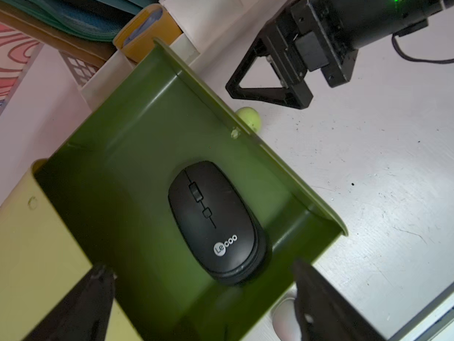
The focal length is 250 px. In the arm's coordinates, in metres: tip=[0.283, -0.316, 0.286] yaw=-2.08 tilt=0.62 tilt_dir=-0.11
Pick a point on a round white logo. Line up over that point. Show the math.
Round white logo: at (219, 248)
Going straight down, the gripper lands at: (234, 220)
Gap right in the image ≈ -0.012 m
Gap up in the image ≈ -0.019 m
Image right, in the arm's axes = (cos(yaw), sin(yaw)) = (cos(-2.08), sin(-2.08)) = (-0.487, -0.873)
Image up, in the arm's axes = (-sin(yaw), cos(yaw)) = (0.873, -0.487)
Move = gap right × image right + gap up × image up = -0.012 × (-0.487, -0.873) + (-0.019) × (0.873, -0.487) = (-0.011, 0.020) m
Target = tip + move = (0.283, -0.316) + (-0.011, 0.020) = (0.272, -0.296) m
Length of the move = √((-0.011)² + 0.020²) = 0.023 m
Lined up already (within 0.02 m)? 0.023 ≥ 0.02, so no
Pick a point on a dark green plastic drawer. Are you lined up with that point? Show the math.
Dark green plastic drawer: at (163, 125)
Going straight down, the gripper lands at: (234, 220)
Gap right in the image ≈ -0.073 m
Gap up in the image ≈ 0.078 m
Image right, in the arm's axes = (cos(yaw), sin(yaw)) = (cos(-2.08), sin(-2.08)) = (-0.487, -0.873)
Image up, in the arm's axes = (-sin(yaw), cos(yaw)) = (0.873, -0.487)
Move = gap right × image right + gap up × image up = -0.073 × (-0.487, -0.873) + 0.078 × (0.873, -0.487) = (0.104, 0.026) m
Target = tip + move = (0.283, -0.316) + (0.104, 0.026) = (0.387, -0.290) m
Length of the move = √(0.104² + 0.026²) = 0.107 m
Lined up (within 0.02 m)? 0.107 ≥ 0.02, so no
